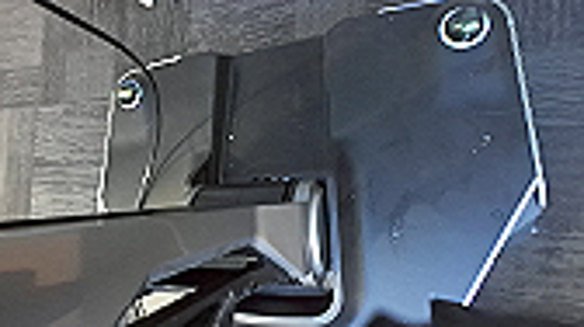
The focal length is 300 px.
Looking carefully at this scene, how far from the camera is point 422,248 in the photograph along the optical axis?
0.35 metres

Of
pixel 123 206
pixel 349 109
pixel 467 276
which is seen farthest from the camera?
pixel 123 206

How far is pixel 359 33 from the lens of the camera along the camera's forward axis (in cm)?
43.3

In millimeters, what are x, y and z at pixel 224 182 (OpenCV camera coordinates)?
(-94, 26, 481)

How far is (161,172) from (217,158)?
99mm

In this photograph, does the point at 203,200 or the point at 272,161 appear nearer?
the point at 203,200

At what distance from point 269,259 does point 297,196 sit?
0.288ft

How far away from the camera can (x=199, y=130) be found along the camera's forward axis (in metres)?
0.49

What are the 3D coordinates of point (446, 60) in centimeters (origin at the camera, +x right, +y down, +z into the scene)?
(20.8, -13.4, 38.5)

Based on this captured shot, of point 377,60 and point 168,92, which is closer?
point 377,60

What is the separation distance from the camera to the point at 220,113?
502mm

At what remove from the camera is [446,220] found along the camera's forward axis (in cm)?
35.2

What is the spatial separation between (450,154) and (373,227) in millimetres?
127

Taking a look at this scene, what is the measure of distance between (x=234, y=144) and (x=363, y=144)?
20.8 centimetres

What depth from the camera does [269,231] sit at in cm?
24.6

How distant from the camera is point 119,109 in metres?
0.56

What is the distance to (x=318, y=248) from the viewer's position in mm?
325

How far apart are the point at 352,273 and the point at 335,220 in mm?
72

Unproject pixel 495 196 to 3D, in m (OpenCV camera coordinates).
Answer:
(0.240, 0.034, 0.343)

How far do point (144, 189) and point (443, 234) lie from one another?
17.43 inches

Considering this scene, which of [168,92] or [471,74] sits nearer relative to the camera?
[471,74]

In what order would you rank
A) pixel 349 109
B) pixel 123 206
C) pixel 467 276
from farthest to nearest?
pixel 123 206 → pixel 349 109 → pixel 467 276

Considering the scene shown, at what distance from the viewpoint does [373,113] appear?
1.326 ft
